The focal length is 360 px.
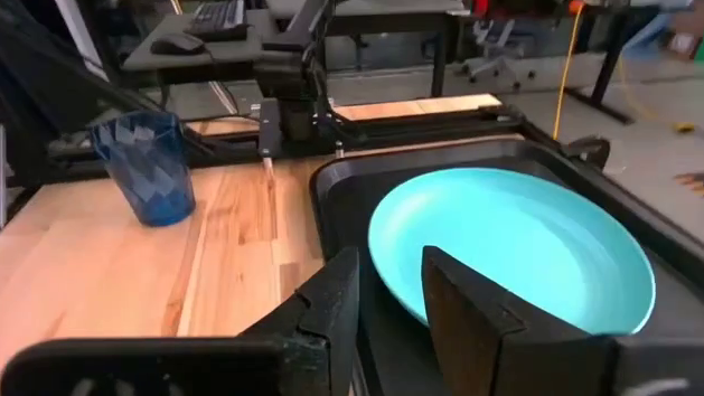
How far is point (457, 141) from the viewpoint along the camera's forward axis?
1.946 feet

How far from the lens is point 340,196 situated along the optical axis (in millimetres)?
466

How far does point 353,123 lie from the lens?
0.60m

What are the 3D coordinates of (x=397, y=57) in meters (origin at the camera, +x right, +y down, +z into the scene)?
(0.483, -1.470, 3.804)

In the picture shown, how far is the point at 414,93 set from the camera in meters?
3.28

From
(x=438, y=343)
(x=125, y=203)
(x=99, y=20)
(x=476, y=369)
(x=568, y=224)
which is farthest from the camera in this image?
(x=99, y=20)

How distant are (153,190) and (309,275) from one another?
0.648 feet

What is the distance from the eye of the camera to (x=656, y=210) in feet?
1.33

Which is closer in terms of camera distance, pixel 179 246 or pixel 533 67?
pixel 179 246

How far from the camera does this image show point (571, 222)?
39.1cm

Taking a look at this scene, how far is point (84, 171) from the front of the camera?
1.661ft

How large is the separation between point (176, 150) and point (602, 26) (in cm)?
528.6

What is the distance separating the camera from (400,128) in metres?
0.60

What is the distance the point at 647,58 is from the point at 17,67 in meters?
5.46

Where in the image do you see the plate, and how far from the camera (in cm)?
[510, 248], 37.8 cm

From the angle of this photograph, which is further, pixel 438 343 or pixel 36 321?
pixel 36 321

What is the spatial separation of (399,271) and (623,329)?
0.594 feet

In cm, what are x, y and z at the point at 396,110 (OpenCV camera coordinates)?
(8.6, -16.8, 69.6)
